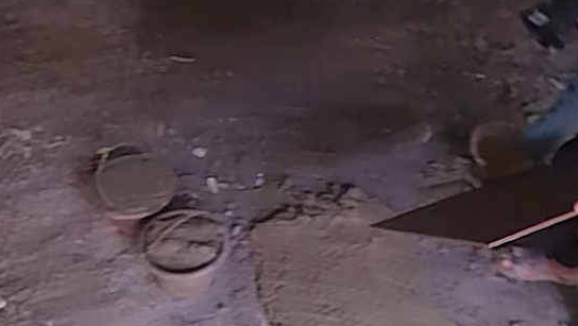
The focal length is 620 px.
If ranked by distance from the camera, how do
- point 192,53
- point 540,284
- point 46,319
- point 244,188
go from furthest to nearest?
point 192,53
point 244,188
point 540,284
point 46,319

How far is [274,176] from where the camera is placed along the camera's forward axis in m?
2.214

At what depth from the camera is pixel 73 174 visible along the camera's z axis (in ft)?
7.031

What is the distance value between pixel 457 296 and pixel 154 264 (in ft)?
2.978

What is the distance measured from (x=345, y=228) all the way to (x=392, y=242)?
0.508 ft

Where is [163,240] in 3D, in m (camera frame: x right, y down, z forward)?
(-0.352, 0.217, 1.728)

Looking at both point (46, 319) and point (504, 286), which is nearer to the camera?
point (46, 319)

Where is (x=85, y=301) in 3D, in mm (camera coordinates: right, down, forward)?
(-581, 395, 1770)

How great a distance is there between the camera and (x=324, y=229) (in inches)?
78.46

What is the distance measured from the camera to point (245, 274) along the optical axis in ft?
6.165

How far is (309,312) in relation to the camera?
176.9 cm

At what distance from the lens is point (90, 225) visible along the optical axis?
197.0 centimetres

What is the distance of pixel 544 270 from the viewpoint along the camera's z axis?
1.932 meters

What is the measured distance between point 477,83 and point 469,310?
1119 millimetres

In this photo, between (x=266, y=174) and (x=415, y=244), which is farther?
(x=266, y=174)

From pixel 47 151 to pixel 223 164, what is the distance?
2.095 feet

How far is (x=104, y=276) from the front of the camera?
6.036ft

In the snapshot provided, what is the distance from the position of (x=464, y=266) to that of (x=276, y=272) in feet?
1.996

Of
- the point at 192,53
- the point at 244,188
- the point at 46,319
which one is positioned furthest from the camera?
the point at 192,53

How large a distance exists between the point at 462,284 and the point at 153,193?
988mm

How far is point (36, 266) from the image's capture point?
1.842 m

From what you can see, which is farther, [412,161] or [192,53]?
[192,53]

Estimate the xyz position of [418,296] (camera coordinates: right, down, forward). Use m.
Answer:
(0.383, 0.397, 1.827)
